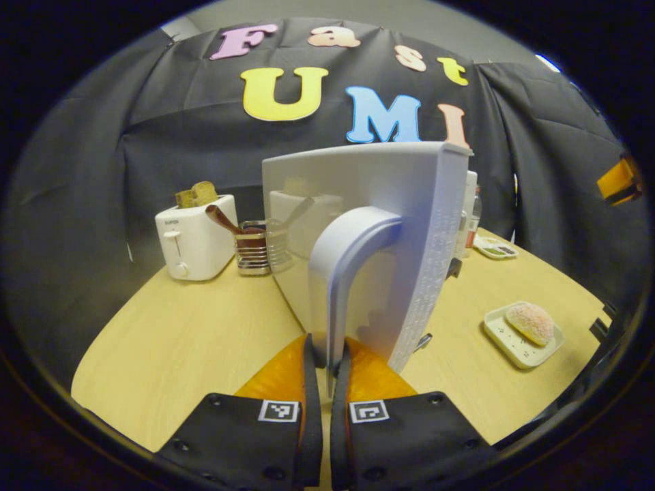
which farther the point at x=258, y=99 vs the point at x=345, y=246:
point at x=258, y=99
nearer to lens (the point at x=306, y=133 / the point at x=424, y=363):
point at x=424, y=363
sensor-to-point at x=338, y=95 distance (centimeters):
70.4
